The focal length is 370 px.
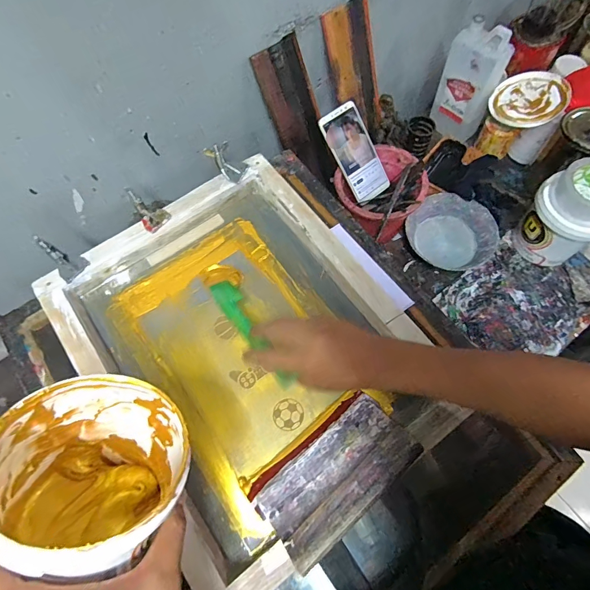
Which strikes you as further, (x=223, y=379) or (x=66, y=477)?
(x=223, y=379)

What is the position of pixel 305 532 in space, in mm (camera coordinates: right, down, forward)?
(11, 226, 349)

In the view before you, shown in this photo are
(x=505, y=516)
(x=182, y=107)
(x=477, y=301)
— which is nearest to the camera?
(x=505, y=516)

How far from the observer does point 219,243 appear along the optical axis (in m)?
0.555

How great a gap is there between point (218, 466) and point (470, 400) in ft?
0.948

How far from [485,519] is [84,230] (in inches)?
28.41

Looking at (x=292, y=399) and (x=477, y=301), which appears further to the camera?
(x=477, y=301)

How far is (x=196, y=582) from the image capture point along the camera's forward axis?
359mm

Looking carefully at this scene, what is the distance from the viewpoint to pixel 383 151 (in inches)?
25.98

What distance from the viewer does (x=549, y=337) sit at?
24.60 inches

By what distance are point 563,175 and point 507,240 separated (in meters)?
0.157

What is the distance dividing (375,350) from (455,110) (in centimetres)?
65.3

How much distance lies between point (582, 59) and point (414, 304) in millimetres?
697

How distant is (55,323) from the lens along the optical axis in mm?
474

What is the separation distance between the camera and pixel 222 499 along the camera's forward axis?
1.383ft

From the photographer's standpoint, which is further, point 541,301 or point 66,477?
point 541,301

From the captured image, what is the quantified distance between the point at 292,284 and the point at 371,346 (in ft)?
0.671

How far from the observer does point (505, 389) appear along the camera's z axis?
32.5 centimetres

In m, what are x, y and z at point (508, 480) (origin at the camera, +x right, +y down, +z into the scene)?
(0.267, 0.232, 0.454)

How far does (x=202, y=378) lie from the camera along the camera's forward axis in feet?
1.573

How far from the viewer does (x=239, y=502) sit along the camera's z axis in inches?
16.39

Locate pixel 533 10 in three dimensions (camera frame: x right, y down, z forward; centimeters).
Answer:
(46.9, -55.9, 72.2)

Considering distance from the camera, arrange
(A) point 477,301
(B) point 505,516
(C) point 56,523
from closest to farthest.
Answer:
(C) point 56,523 → (B) point 505,516 → (A) point 477,301
